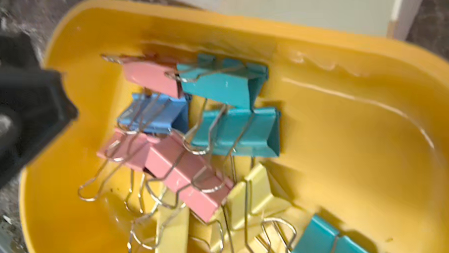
Q: Scanning this photo from top to bottom, which of the pink clip at [167, 149] or the teal clip at [226, 81] do you reach last?
A: the pink clip
Q: If detections are sorted by top-left-origin y in descending order, which comes first, the pink clip at [167, 149] or the teal clip at [226, 81]?
A: the pink clip
